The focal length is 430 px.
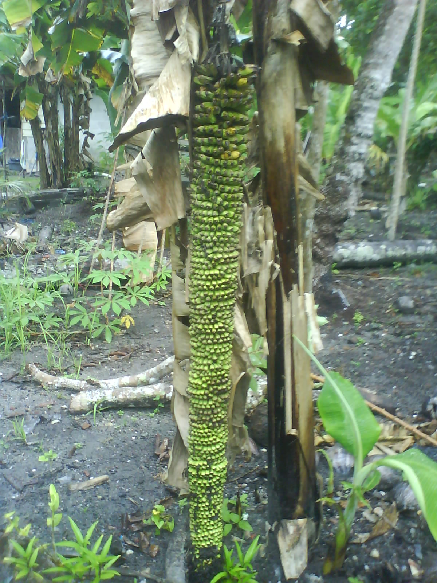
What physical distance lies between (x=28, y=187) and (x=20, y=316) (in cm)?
323

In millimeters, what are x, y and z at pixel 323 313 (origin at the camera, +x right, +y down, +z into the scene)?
(589, 124, 2424)

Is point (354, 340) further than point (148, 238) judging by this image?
No

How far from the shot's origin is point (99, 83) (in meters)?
4.42

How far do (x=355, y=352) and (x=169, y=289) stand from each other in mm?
1614

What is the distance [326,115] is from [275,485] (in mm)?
2030

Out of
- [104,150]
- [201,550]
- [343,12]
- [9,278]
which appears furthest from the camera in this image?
[104,150]

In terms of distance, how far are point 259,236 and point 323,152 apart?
1796mm

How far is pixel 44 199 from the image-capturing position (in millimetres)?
4934

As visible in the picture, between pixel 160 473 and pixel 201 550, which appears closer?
pixel 201 550

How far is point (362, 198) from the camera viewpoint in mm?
2797

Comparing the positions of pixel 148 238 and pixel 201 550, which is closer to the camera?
pixel 201 550

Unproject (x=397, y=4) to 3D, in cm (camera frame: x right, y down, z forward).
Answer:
(83, -133, 200)

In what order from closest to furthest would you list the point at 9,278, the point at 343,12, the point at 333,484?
the point at 333,484 → the point at 343,12 → the point at 9,278

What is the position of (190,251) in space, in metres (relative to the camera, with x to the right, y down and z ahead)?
(-0.05, -0.08, 0.84)

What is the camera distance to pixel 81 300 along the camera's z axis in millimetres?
2541

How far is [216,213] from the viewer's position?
0.76 meters

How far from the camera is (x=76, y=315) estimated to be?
2559 mm

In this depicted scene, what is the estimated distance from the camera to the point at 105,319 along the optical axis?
2719mm

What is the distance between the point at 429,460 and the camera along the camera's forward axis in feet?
2.86

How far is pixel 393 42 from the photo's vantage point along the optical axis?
2012 mm

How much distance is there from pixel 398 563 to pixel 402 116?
1.52 meters

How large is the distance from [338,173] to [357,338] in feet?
2.93
